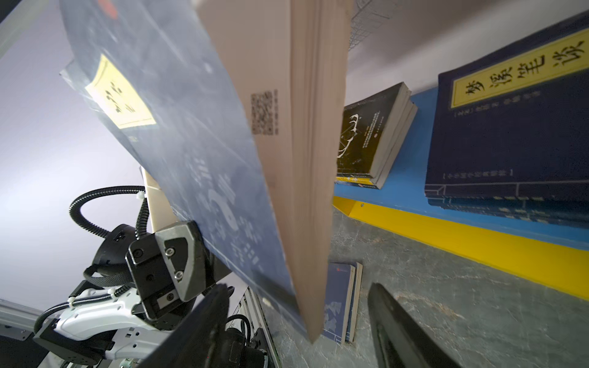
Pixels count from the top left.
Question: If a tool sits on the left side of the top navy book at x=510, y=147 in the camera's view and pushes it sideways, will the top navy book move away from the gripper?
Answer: yes

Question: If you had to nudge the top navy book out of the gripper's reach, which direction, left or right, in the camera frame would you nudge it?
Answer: right

